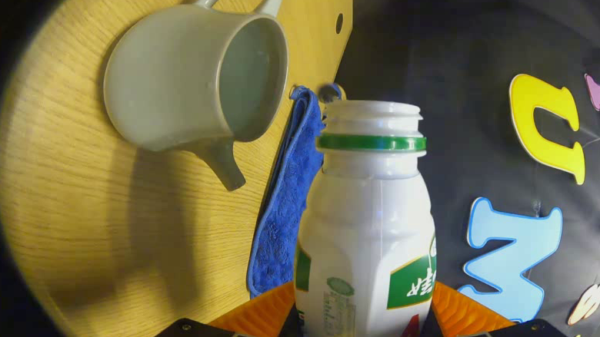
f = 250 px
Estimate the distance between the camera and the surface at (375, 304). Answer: Approximately 72 mm.
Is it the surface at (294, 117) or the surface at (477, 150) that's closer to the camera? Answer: The surface at (294, 117).
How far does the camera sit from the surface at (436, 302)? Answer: Approximately 88 mm.
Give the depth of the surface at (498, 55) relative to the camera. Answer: Approximately 437 mm.
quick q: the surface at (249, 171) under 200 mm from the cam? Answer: Nope.
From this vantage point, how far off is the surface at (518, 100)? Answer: Approximately 404 mm.
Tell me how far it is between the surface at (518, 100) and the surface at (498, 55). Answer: Approximately 171 mm.
